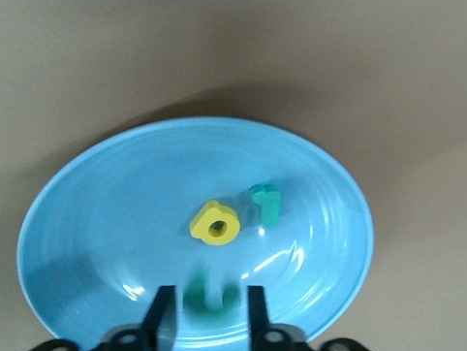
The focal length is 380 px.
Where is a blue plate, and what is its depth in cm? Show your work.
Location: (106, 238)
Edge pixels: (17, 247), (371, 247)
Size in pixels = 371 - 17 = 354 px
Physical size ≈ 18.9 cm
Depth = focal length · physical size / size in pixels = 380 · 18.9 / 354 = 20.3 cm
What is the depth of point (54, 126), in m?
0.183
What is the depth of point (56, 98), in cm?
17.7
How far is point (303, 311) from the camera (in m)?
0.254
